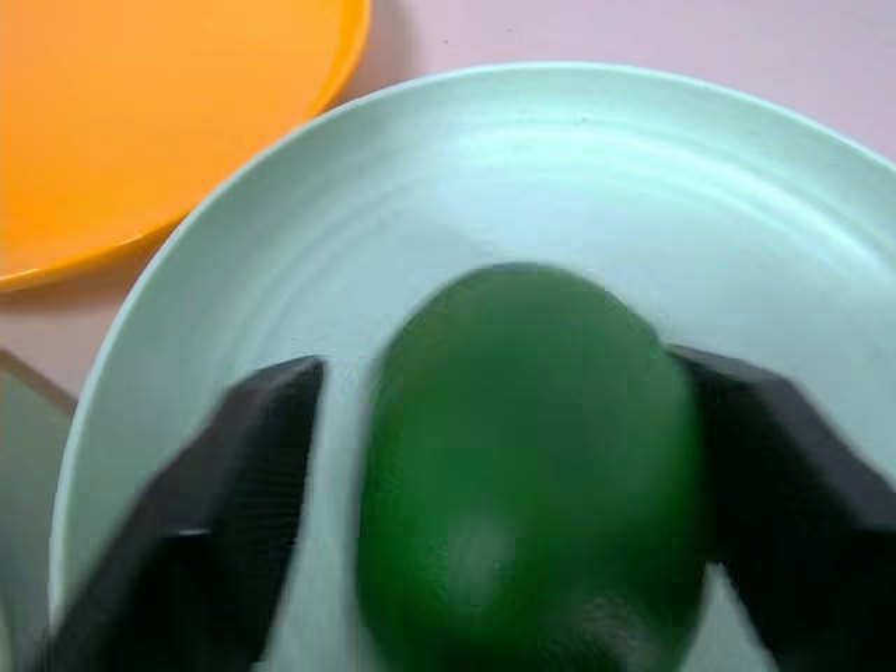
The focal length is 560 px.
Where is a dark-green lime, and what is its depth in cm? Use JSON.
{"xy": [534, 535], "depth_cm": 6.6}
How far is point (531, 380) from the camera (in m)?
0.078
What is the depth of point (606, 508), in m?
0.069
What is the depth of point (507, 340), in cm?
8.3
